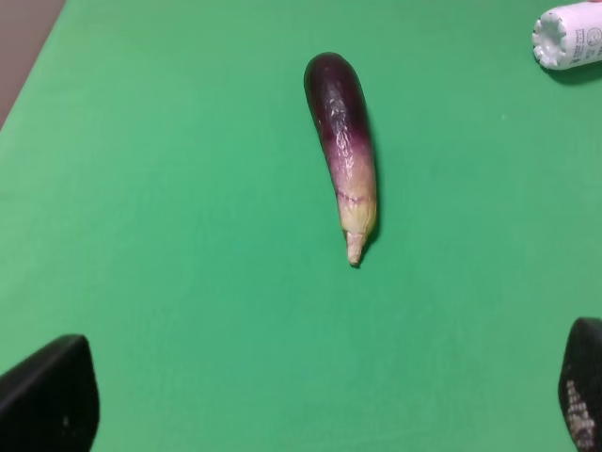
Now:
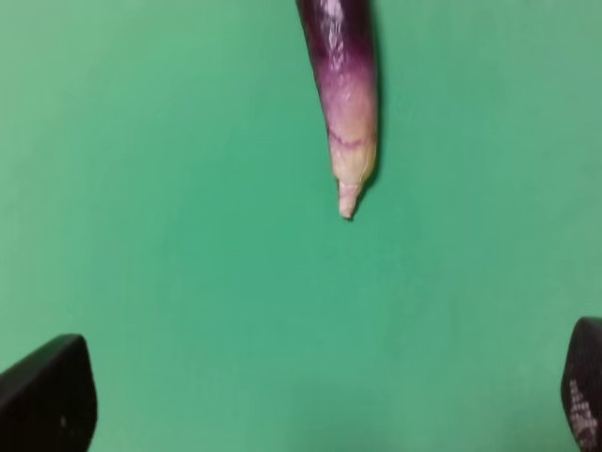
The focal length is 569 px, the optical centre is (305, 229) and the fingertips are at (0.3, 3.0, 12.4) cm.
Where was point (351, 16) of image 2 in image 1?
[352, 111]
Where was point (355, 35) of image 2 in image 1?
[355, 123]
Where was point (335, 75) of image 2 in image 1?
[341, 150]
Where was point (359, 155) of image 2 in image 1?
[363, 209]
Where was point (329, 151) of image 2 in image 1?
[338, 208]
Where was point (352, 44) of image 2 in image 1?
[353, 130]
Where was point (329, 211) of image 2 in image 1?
[339, 260]
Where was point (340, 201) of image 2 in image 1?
[348, 249]
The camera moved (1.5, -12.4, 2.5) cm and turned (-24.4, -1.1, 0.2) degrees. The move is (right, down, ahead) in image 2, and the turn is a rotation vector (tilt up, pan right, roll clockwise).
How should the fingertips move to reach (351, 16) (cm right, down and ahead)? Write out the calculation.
Same point in image 1: (352, 111)
Lens distortion: small
Without the rotation = (352, 111) rotated by (24.4, 1.1, -0.2) degrees = (373, -187)
Shift in y = -187 − 16 = -203 px
Pixels from centre = -187 − 229 = -416 px
Depth = (focal length × move down − pixels from centre × move ahead) / shift = (569 × (-12.4) − (-416) × 2.5) / (-203) = (-7055.6 − (-1040)) / (-203) = -6015.6 / (-203) = 29.6 cm
Right of the camera = (x − centre x) × depth / focal length = (351 − 305) × 29.6 / 569 = 2.4 cm
Down from the camera = (y − centre y) × depth / focal length = (16 − 229) × 29.6 / 569 = -11.1 cm
From the fingertips = (right, down, depth) − fingertips = (2.4, -11.1, 29.6) − (0.3, 3.0, 12.4) = (2.1, -14.1, 17.2) cm
Between the fingers? no
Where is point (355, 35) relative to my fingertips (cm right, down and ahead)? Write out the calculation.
Same point in image 1: (355, 123)
Lens distortion: small
Without the rotation = (355, 123) rotated by (24.4, 1.1, -0.2) degrees = (376, -170)
Shift in y = -170 − 35 = -205 px
Pixels from centre = -170 − 229 = -399 px
Depth = (focal length × move down − pixels from centre × move ahead) / shift = (569 × (-12.4) − (-399) × 2.5) / (-205) = (-7055.6 − (-997.5)) / (-205) = -6058.1 / (-205) = 29.6 cm
Right of the camera = (x − centre x) × depth / focal length = (355 − 305) × 29.6 / 569 = 2.6 cm
Down from the camera = (y − centre y) × depth / focal length = (35 − 229) × 29.6 / 569 = -10.1 cm
From the fingertips = (right, down, depth) − fingertips = (2.6, -10.1, 29.6) − (0.3, 3.0, 12.4) = (2.3, -13.1, 17.2) cm
Between the fingers? no
